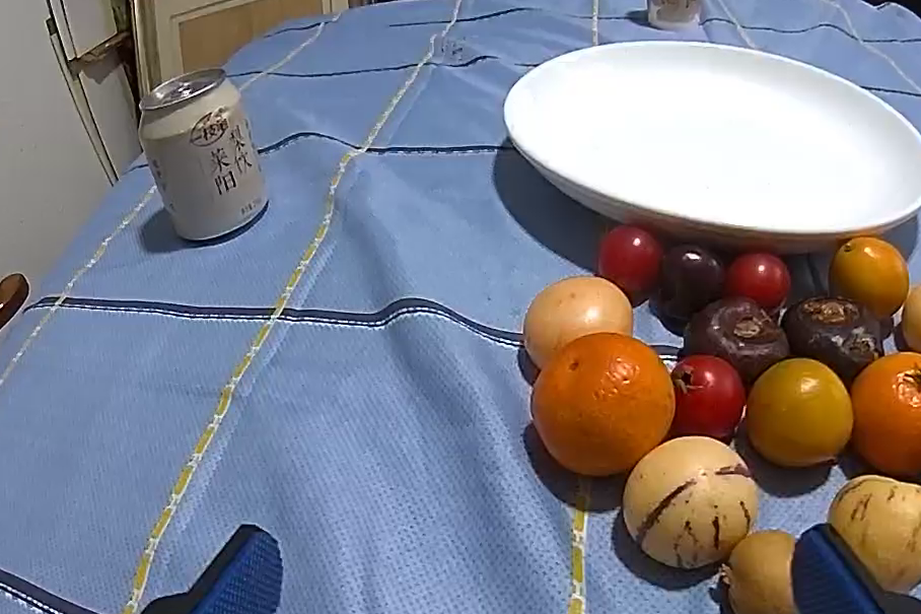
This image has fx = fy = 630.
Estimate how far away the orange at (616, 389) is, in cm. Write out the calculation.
Real span ≈ 4.6 cm
Opposite edges: (546, 449), (657, 356)
Span in pixels = √((657 - 546)² + (449 - 356)²) = 145 px
Distance from the camera = focal length · real span / span in pixels = 630 · 4.6 / 145 = 20.0 cm
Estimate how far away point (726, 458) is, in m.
0.178
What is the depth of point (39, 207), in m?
1.035
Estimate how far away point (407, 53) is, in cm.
52.9
